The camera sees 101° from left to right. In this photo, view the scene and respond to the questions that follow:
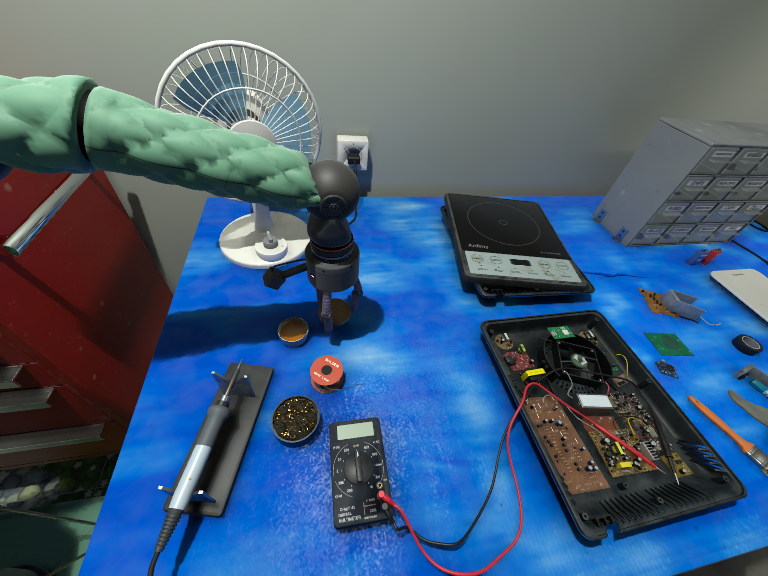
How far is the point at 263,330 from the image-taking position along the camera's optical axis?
59.8 centimetres

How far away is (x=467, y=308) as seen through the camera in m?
0.693

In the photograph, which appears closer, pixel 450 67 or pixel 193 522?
pixel 193 522

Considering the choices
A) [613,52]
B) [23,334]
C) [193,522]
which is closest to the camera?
[193,522]

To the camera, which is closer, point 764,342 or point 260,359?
point 260,359

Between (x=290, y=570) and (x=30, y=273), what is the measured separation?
680mm

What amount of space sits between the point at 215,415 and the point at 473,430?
385 millimetres

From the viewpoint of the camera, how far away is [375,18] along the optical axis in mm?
692

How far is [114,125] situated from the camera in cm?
28.3

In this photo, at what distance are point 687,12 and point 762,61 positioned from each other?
367 mm

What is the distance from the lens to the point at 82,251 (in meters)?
0.714

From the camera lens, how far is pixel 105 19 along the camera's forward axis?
61.8 centimetres

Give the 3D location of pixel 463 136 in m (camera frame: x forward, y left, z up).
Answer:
(0.924, -0.232, 0.442)

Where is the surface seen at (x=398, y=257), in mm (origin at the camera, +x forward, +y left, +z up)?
(785, -36, 76)

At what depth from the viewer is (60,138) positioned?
0.273 meters

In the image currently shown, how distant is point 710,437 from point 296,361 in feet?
2.404

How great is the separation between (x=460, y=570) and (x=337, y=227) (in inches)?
17.91

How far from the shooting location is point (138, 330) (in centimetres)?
91.4

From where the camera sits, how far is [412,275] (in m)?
0.746

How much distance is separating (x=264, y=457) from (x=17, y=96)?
0.462 meters

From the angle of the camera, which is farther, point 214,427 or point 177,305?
point 177,305

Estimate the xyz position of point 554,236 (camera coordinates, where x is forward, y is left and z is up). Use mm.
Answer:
(819, -441, 133)

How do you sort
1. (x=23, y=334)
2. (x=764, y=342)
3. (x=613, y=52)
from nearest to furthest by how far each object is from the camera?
(x=23, y=334)
(x=764, y=342)
(x=613, y=52)
